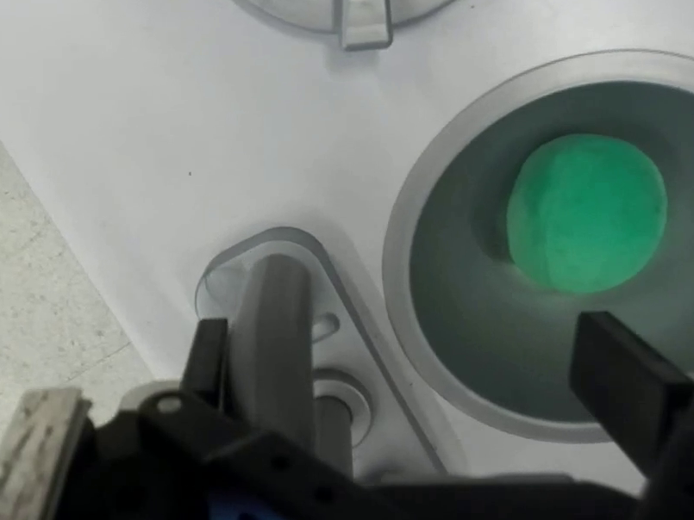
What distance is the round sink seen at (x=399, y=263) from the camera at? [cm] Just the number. 28.8
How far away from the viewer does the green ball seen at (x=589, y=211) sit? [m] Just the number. 0.286
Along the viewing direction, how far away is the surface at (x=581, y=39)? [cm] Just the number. 26.4
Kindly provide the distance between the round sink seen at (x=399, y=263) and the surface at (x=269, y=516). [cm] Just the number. 20.9
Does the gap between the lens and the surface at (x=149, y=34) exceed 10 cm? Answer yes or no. Yes.
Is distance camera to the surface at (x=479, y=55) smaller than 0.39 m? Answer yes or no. Yes.
